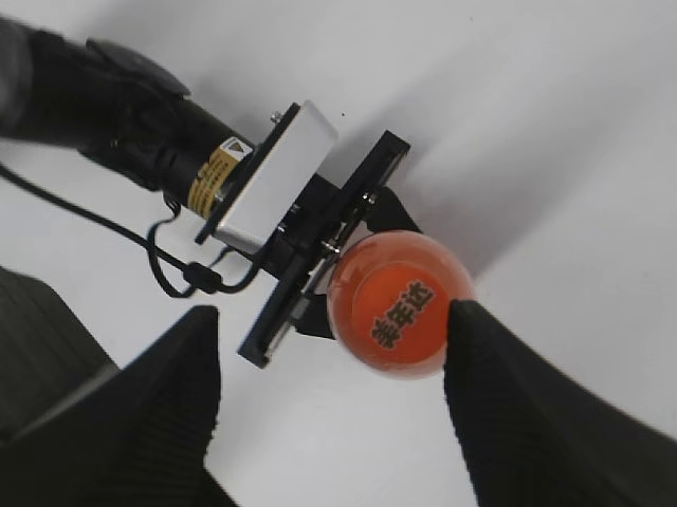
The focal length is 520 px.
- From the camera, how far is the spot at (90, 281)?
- 421 millimeters
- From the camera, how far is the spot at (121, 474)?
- 68 millimeters
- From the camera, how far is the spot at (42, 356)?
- 1343 millimeters
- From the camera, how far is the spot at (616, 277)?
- 364 millimeters
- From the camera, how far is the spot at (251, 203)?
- 226 millimeters
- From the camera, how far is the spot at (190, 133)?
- 299 millimeters
